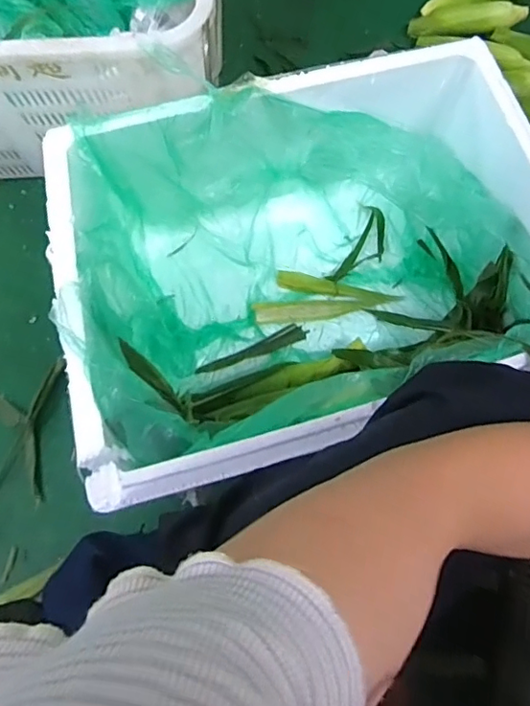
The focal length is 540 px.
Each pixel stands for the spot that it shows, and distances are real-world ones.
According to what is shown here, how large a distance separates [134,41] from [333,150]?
30.5cm

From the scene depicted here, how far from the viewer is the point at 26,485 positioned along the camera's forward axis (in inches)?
34.91

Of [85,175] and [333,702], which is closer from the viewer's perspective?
[333,702]

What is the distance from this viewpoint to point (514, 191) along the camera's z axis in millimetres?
669

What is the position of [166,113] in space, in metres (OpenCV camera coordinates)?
(-0.126, -0.307, 0.669)

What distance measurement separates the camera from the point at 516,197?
0.664 metres

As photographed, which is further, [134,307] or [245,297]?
[245,297]

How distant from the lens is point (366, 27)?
105.4 cm

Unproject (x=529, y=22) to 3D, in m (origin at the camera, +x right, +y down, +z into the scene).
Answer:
(0.549, -0.685, 1.001)

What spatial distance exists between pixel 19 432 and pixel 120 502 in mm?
393

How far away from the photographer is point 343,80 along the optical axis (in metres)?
0.668

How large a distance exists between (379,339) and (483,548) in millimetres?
589

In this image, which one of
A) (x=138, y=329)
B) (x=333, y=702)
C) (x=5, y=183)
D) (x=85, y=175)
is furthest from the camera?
(x=5, y=183)

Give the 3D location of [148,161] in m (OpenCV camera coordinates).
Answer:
(-0.163, -0.271, 0.748)

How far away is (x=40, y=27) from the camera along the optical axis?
0.826m

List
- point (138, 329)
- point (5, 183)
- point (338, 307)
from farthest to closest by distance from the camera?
point (5, 183) → point (338, 307) → point (138, 329)

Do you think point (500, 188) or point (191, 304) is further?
point (191, 304)

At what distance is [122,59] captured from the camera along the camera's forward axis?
2.217 ft

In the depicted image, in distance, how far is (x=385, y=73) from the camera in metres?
0.668

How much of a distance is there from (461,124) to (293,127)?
25.0 cm

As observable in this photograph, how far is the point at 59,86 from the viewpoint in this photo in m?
0.749

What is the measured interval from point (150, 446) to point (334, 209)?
526 mm

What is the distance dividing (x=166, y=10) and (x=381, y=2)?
559 mm
